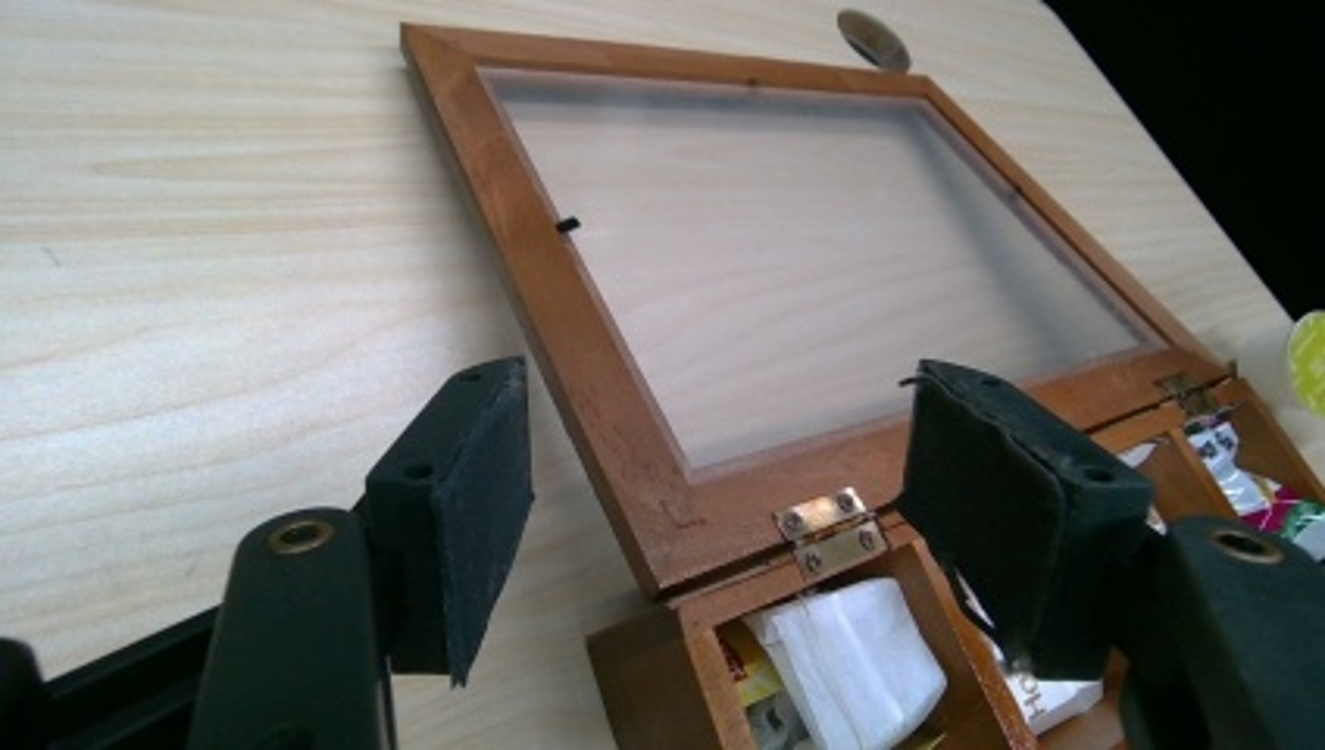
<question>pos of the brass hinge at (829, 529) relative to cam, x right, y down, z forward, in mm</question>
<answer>(36, 33, 145)</answer>
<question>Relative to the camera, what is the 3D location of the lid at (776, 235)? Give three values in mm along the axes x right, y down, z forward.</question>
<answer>(45, -53, 262)</answer>
